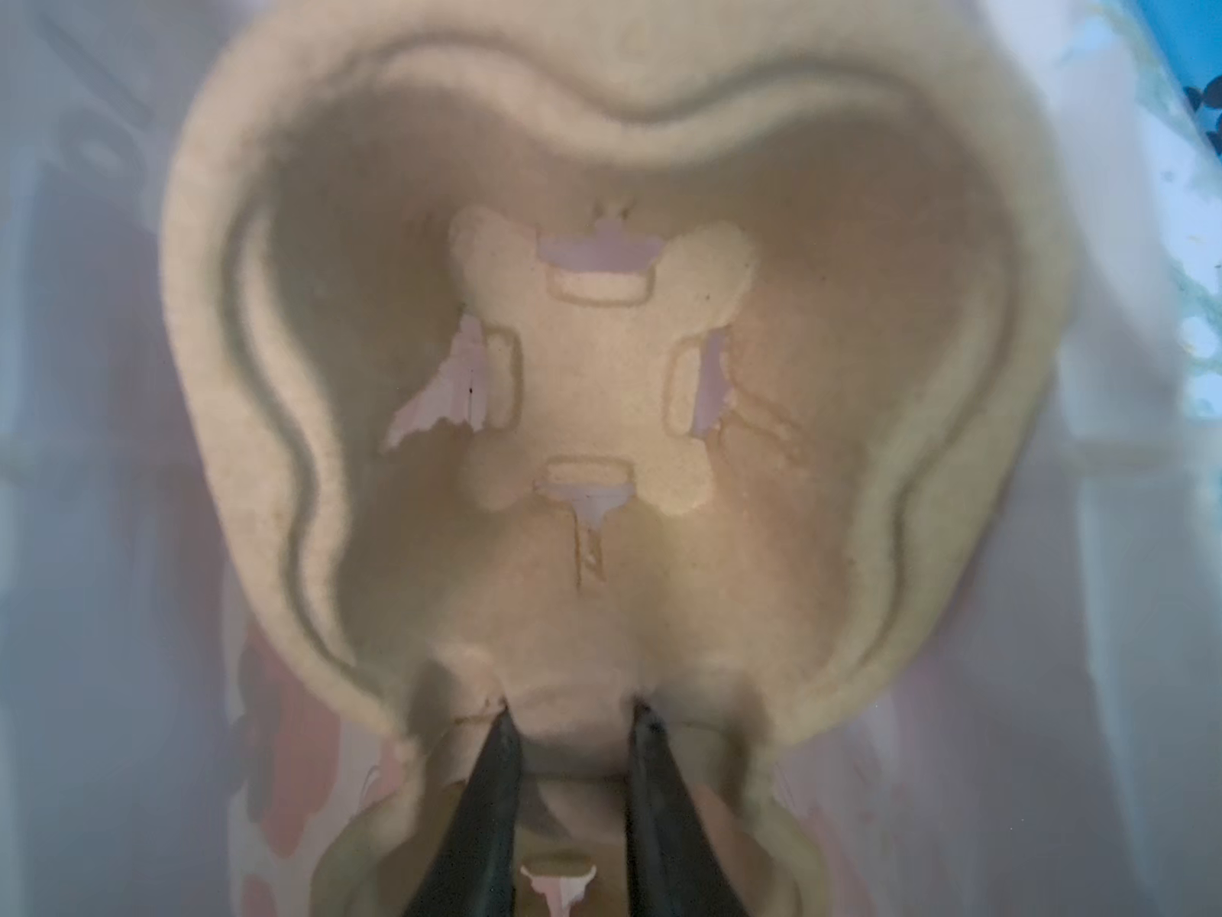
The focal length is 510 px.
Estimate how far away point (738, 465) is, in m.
0.100
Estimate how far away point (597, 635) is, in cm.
9.2
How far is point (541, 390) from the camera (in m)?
0.104
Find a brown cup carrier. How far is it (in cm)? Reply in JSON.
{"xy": [821, 144], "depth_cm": 5.8}
